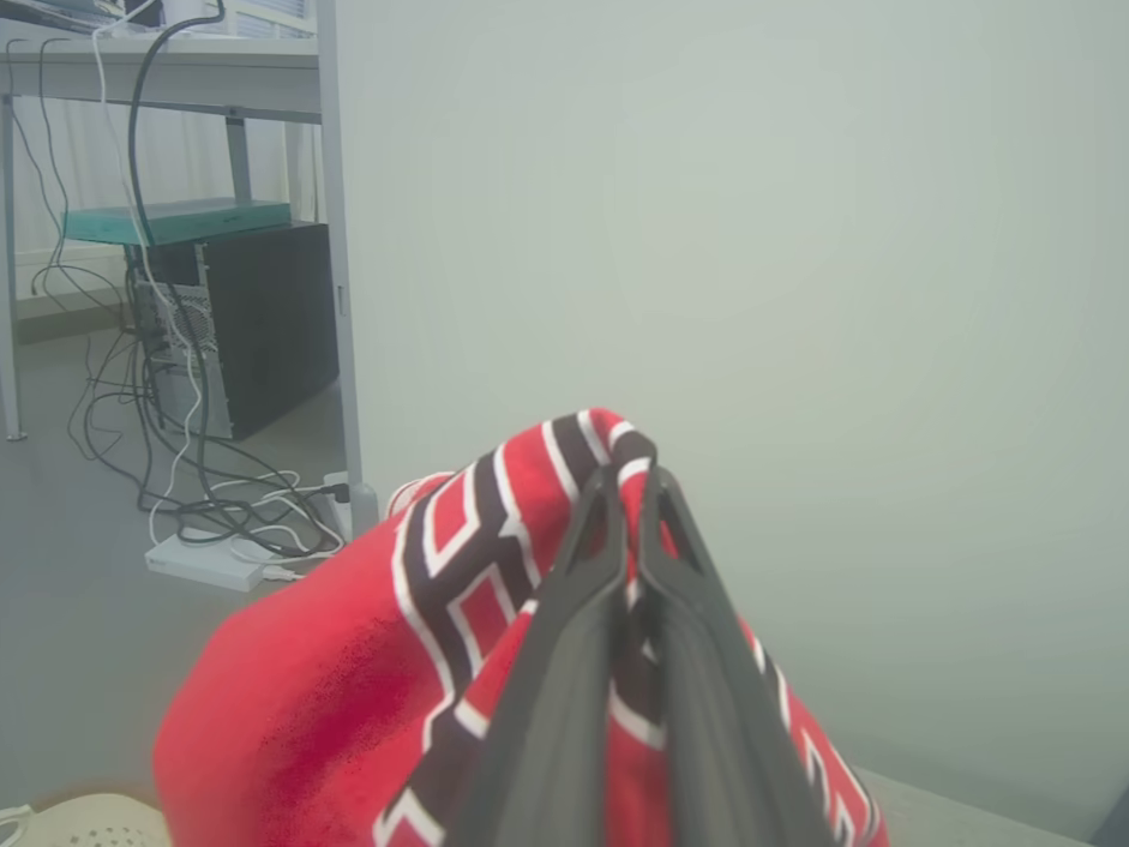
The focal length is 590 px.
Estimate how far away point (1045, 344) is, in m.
0.463
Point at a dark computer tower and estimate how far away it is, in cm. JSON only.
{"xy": [250, 278], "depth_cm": 136.3}
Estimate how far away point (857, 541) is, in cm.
57.9
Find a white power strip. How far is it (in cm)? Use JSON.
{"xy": [202, 563], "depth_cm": 95.6}
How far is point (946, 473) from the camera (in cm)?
52.5
